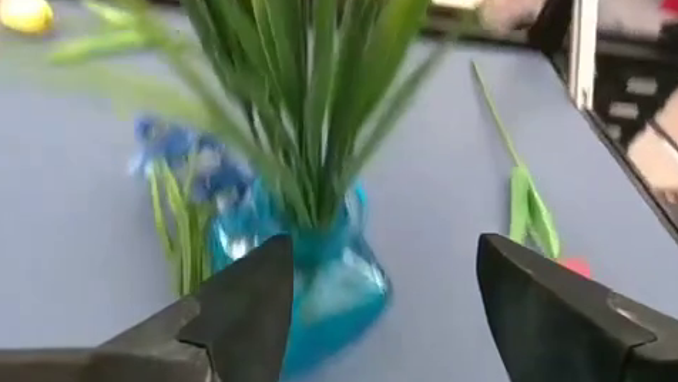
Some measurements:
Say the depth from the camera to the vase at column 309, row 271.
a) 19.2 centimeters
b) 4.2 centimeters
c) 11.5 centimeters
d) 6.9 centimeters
a) 19.2 centimeters
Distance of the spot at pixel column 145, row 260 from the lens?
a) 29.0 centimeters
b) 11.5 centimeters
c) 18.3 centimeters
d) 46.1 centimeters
a) 29.0 centimeters
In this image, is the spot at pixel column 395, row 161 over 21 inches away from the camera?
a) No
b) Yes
a) No
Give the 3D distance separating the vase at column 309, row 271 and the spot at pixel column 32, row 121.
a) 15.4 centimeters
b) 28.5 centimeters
b) 28.5 centimeters
